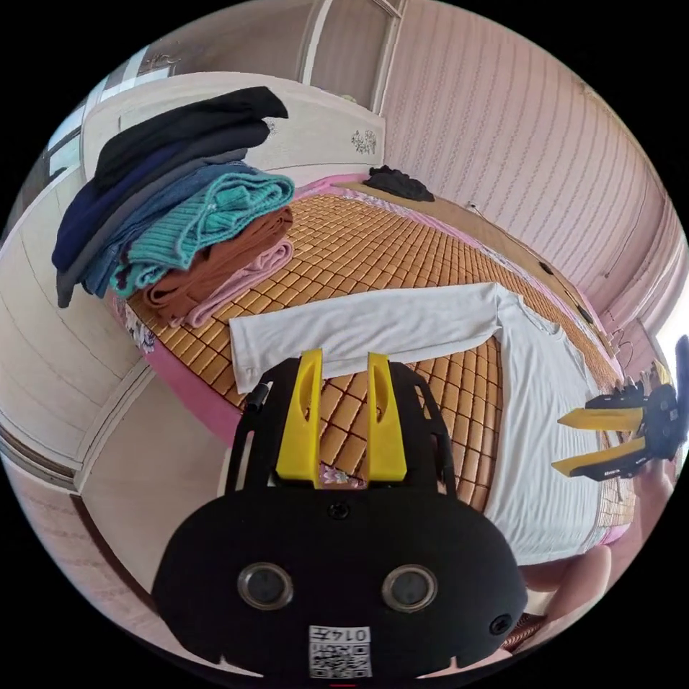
Query: Can you see whether the surface at (328, 273) or the surface at (525, 300) is farther from the camera?
Result: surface at (525, 300)
Query: Can you see whether the surface at (341, 532) or the surface at (204, 415) is farther from the camera?
Result: surface at (204, 415)
Query: Can you see whether the surface at (483, 505) or the surface at (525, 372) is farther from the camera?
Result: surface at (525, 372)
Query: Depth reading at the surface at (489, 192) in centimeters? Just the number.
Result: 115.2
Query: Measure how far the surface at (204, 415) and the surface at (483, 505) are from each other. Answer in centimeters. Just the number.
Result: 38.0
